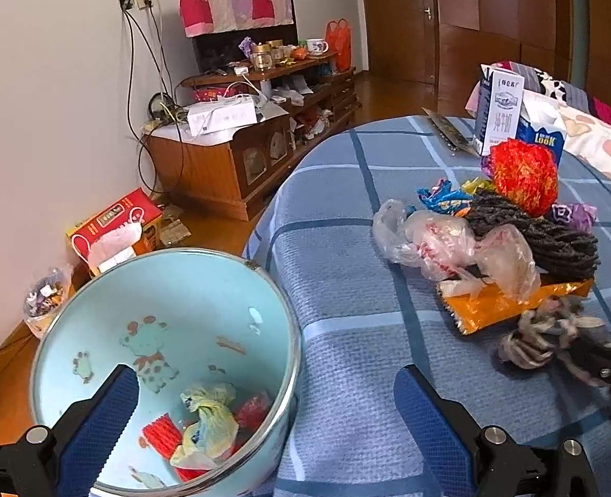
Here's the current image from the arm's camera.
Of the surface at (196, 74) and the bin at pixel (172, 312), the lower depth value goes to the bin at pixel (172, 312).
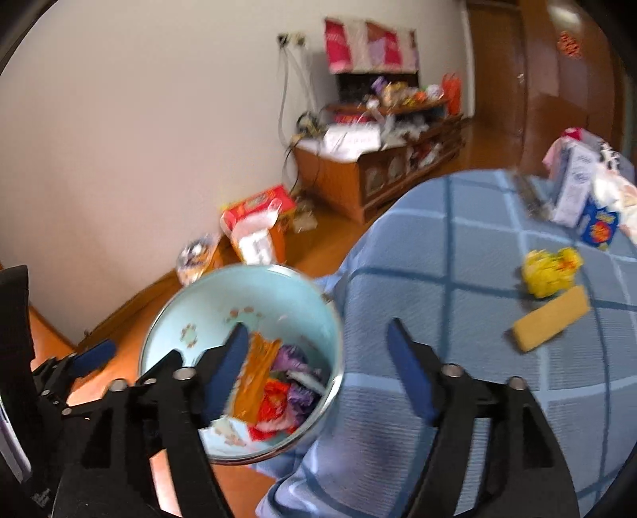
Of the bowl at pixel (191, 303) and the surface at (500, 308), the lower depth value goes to the surface at (500, 308).
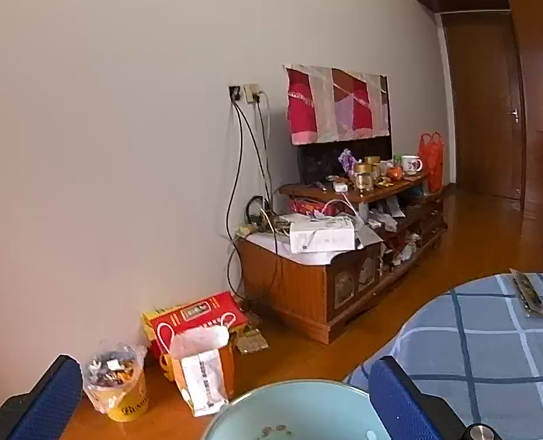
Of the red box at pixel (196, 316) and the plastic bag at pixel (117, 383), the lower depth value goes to the plastic bag.
